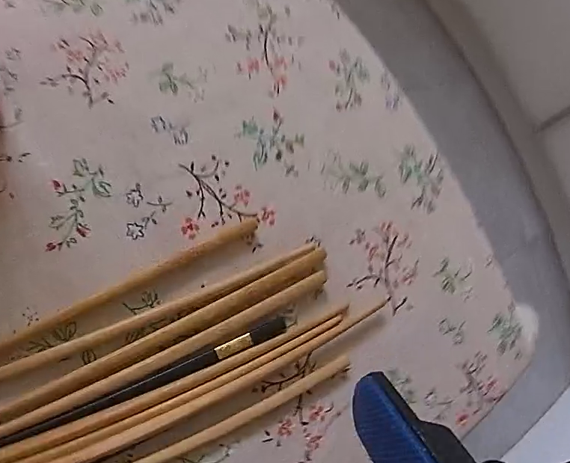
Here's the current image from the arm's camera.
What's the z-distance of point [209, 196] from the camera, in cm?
About 25.0 cm from the camera.
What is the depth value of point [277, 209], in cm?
Maybe 26.3 cm.
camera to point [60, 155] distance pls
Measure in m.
0.225 m, roughly.
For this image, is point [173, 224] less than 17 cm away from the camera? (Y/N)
N
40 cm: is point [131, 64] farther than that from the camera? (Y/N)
N
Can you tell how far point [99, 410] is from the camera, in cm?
It's about 19.8 cm away.
